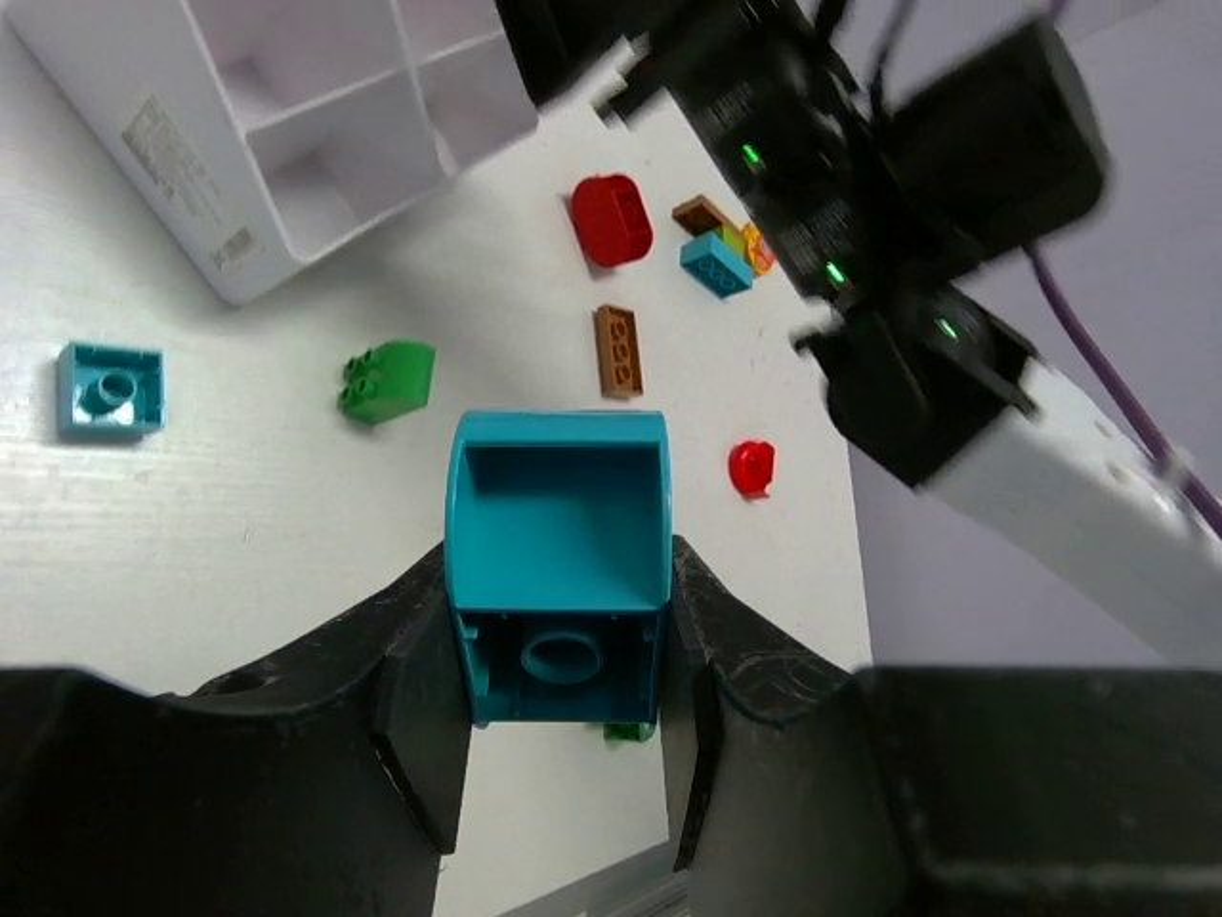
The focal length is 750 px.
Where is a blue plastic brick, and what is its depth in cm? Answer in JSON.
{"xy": [111, 386], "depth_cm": 29.5}
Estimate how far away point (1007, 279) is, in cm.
78.0
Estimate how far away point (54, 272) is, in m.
0.295
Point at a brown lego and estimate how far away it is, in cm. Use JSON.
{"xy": [621, 381], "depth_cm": 53.3}
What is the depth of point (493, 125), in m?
0.420
